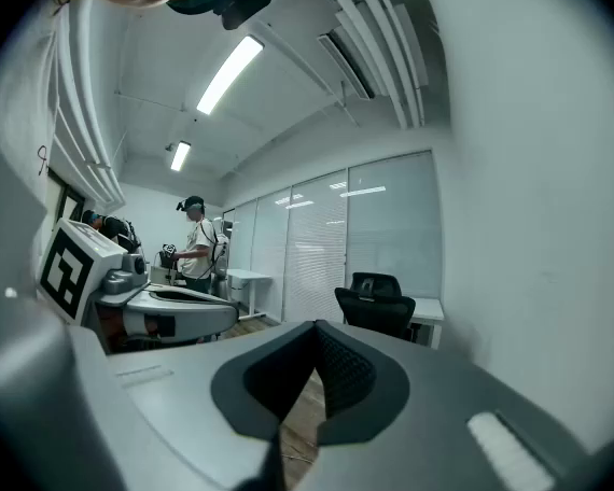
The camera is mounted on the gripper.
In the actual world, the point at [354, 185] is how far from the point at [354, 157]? They're about 0.44 m apart.
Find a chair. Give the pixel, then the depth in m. [377, 303], 0.90 m
